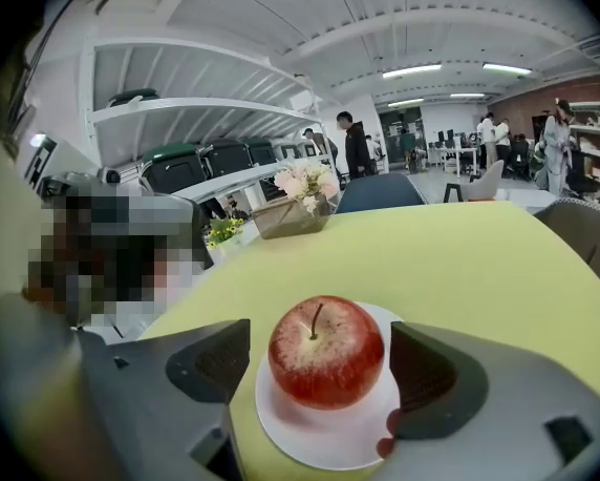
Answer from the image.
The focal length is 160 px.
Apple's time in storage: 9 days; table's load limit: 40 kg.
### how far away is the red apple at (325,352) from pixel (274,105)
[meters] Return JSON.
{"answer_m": 2.44}

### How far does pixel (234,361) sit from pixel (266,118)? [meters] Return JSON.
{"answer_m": 1.48}

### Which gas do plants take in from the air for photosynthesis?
Carbon dioxide

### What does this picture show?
A gripper is positioned around a red apple on a white plate, on a yellow-green table in a large indoor workspace.

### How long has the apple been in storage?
The apple has been in storage for 9 days.

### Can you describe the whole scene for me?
Your gripper's jaws are on either side of a red apple sitting on a white plate on a yellow-green table. Flowers stand near the table's far edge, with white shelves holding dark cases to the left. Several people are standing in the bright, open room in the background.

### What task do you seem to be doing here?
Picking up or placing an apple

